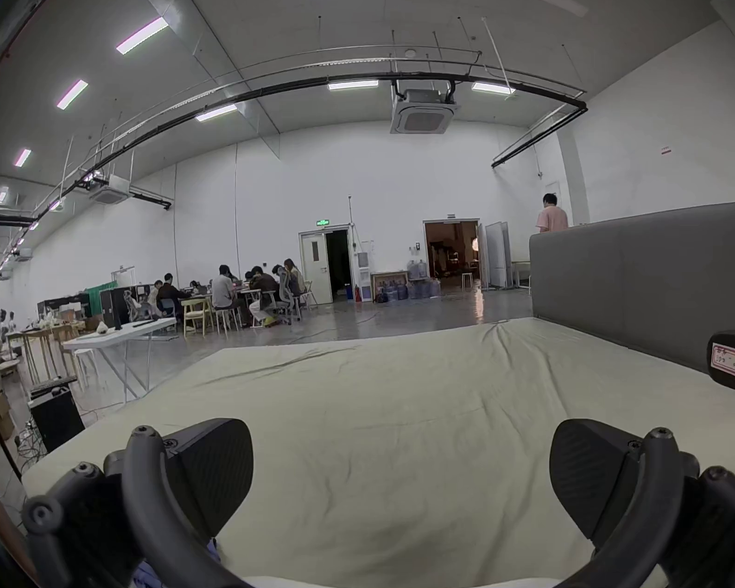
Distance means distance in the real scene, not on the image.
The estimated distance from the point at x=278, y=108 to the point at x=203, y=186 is 3.47 m.
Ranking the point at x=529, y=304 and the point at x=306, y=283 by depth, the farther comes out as the point at x=306, y=283.
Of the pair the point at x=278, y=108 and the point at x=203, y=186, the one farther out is the point at x=203, y=186.
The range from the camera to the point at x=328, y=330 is 4.13 m.
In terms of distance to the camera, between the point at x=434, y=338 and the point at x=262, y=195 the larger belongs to the point at x=262, y=195.
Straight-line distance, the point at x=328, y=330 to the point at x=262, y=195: 5.13 m.
